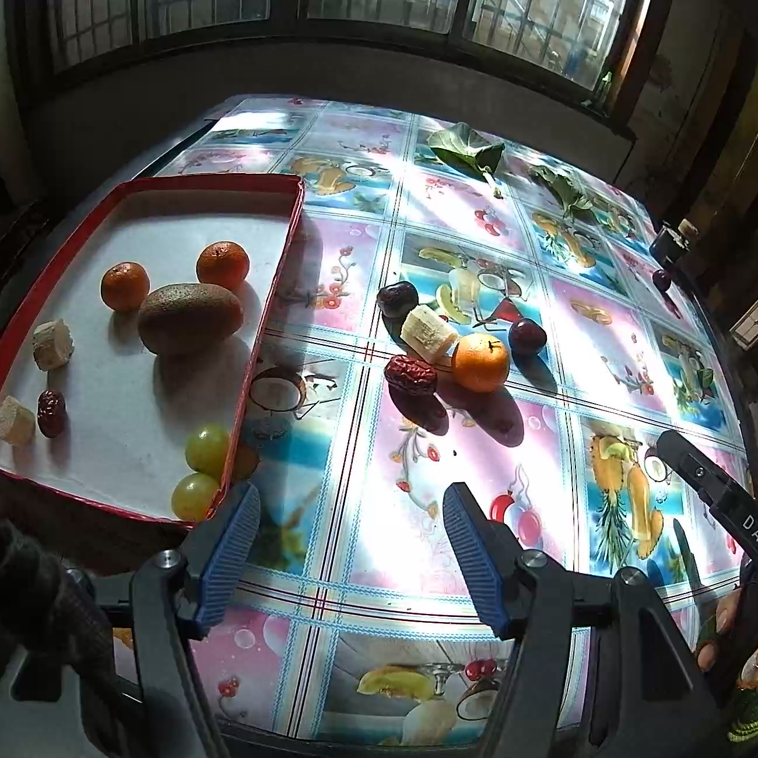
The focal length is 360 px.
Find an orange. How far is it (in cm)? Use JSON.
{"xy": [479, 362], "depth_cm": 19.3}
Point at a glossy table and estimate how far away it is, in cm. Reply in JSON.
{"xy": [472, 444], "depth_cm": 19.6}
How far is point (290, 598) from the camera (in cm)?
14.6
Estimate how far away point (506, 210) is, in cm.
34.3
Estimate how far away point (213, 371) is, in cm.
19.8
